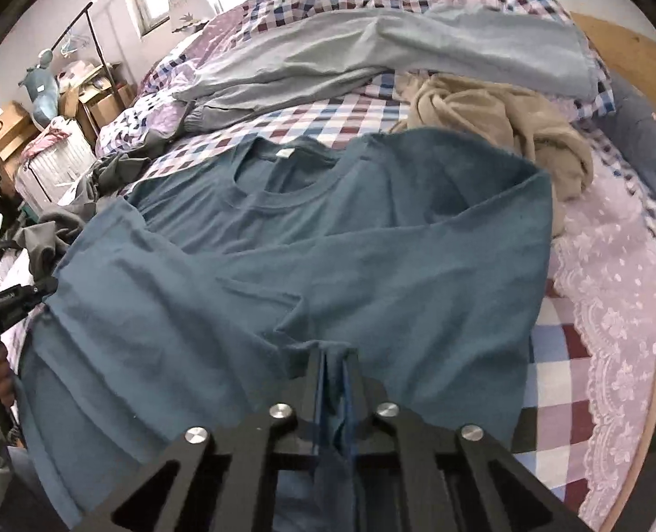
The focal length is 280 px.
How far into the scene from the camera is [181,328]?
15.0 cm

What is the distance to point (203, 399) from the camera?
0.123 meters

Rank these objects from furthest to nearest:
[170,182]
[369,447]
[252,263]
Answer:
[170,182] → [252,263] → [369,447]

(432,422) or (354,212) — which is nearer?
(432,422)

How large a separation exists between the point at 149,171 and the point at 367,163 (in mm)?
433

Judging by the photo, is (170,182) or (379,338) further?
(170,182)

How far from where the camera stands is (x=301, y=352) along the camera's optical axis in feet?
0.437

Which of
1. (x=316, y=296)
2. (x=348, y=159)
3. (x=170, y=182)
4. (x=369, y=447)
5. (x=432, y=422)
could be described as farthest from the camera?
(x=170, y=182)

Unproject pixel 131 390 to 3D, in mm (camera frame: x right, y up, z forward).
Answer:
(-121, -73, 123)

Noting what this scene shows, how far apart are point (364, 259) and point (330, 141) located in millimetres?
216

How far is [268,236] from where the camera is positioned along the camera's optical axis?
21.9cm

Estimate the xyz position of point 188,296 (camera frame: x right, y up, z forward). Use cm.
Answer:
(-9.2, -1.9, 16.4)

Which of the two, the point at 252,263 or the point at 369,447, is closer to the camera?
the point at 369,447

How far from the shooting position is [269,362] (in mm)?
135

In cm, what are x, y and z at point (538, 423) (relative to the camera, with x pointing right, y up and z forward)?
(10.9, -7.8, 9.2)

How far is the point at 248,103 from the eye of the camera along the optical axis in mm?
468

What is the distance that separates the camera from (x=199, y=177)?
320mm

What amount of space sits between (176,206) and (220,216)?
83 millimetres

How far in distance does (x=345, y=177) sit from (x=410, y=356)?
170mm

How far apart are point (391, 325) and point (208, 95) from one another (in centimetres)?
64.9

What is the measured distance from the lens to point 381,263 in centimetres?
16.4

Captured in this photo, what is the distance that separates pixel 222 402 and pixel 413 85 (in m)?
0.531

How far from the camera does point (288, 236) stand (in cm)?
21.1
